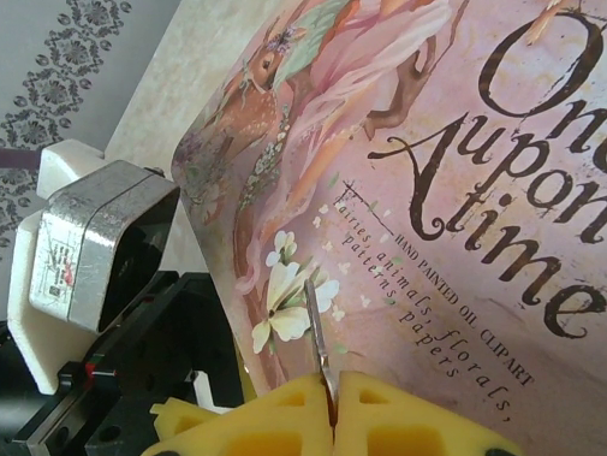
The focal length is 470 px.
true distance the spot at (x=505, y=41) to the spot at (x=546, y=317) = 6.7 centimetres
camera depth of the spot at (x=263, y=452) = 7.3 centimetres
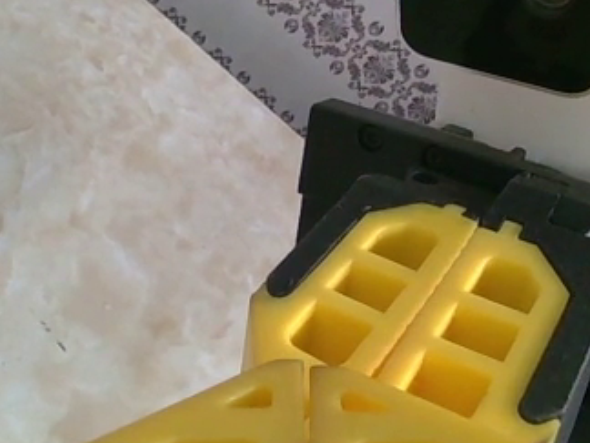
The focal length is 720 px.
true distance the spot at (x=339, y=239) to the spot at (x=223, y=174) = 43.5 centimetres
camera depth of the spot at (x=339, y=239) = 13.2 centimetres
